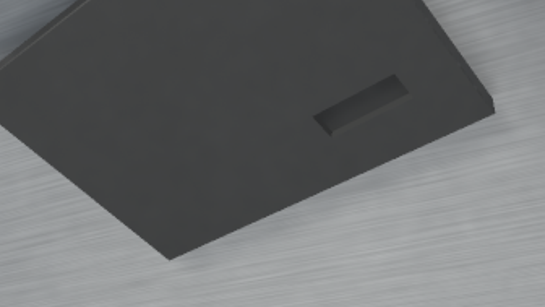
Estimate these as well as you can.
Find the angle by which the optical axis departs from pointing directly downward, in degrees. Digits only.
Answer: 43
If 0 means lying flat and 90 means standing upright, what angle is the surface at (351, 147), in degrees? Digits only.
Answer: 0
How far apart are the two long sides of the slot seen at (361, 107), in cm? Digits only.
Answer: 1.3
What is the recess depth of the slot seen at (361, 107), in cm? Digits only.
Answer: 0.4
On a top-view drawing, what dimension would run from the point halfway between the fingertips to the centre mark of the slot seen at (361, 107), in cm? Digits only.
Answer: 4.8
